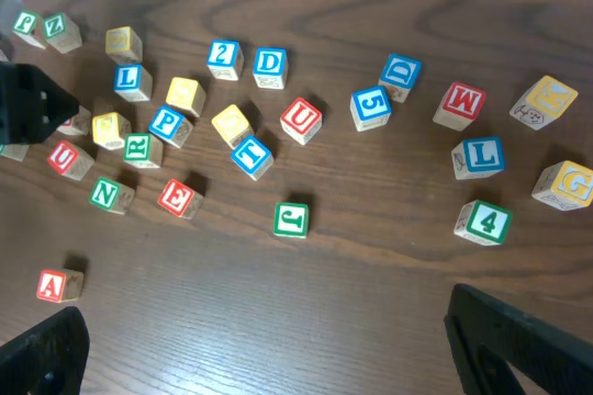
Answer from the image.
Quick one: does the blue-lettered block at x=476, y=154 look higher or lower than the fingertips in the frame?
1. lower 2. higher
2.
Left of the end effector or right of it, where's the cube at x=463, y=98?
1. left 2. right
2.
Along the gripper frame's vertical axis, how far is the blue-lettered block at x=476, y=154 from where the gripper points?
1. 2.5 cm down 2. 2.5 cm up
1.
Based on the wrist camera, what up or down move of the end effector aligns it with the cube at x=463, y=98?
1.9 cm up
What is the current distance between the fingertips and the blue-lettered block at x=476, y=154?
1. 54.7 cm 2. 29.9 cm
2.
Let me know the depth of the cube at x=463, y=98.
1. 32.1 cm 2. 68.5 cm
1.
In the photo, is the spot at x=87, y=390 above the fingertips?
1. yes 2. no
2.
